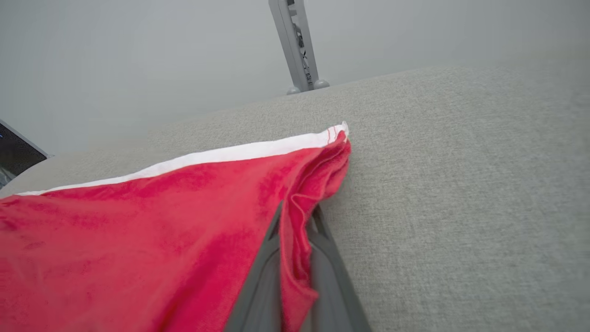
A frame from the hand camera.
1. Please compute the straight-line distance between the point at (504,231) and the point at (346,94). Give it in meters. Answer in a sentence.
distance from the point at (504,231) to the point at (346,94) is roughly 0.203 m
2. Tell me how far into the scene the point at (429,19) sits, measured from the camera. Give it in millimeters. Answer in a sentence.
The point at (429,19) lies at roughly 452 mm from the camera.
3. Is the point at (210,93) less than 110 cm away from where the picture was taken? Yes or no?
yes
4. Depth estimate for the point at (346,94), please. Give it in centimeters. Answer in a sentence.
In camera coordinates, the point at (346,94) has a depth of 26.8 cm.
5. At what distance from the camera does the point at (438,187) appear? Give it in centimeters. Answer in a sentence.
The point at (438,187) appears at a camera distance of 15.4 cm.
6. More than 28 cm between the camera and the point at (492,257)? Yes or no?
no
